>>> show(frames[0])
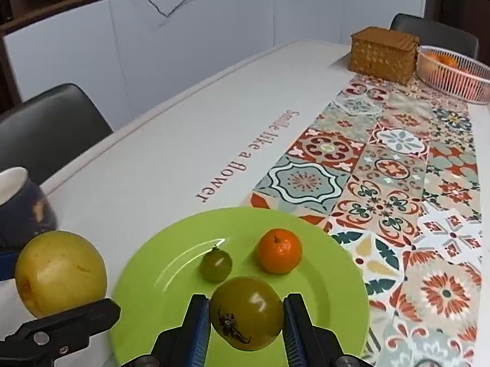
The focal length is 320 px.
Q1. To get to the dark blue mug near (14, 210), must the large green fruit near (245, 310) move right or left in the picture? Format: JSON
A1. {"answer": "left"}

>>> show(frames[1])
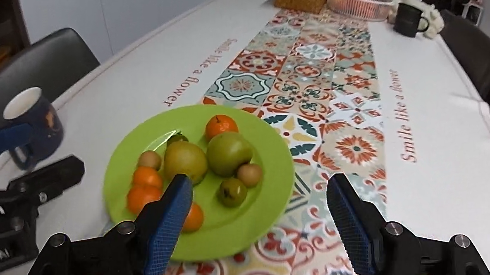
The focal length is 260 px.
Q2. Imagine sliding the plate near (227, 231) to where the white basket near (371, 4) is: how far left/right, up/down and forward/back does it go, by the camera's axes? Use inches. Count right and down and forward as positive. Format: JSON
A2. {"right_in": 15.8, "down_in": -18.2, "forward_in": 20.1}

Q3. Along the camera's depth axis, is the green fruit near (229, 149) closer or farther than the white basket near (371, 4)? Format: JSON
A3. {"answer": "closer"}

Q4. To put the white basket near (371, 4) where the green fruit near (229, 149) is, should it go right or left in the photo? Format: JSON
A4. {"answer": "left"}

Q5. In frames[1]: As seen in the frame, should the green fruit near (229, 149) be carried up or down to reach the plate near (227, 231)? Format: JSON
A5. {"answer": "down"}

